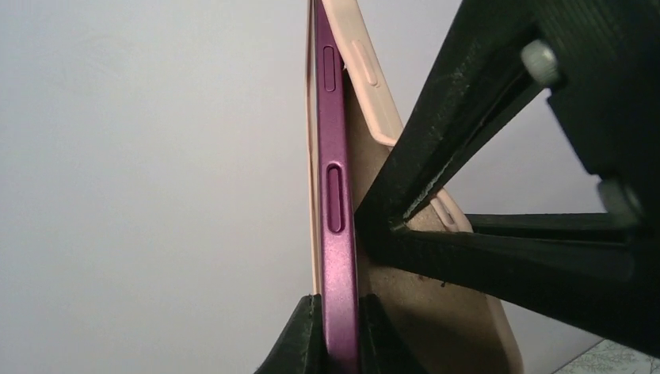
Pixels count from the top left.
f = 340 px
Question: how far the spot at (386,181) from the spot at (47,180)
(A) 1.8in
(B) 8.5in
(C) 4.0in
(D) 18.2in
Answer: D

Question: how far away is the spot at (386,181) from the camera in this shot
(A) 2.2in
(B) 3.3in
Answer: B

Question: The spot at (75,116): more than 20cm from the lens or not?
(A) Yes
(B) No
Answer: A

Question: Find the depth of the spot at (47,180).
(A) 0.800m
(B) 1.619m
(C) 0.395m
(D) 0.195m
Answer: C

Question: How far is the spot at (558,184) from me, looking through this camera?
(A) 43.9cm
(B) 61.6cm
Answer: A

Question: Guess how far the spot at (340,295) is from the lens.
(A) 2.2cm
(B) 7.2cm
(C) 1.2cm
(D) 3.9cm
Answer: B

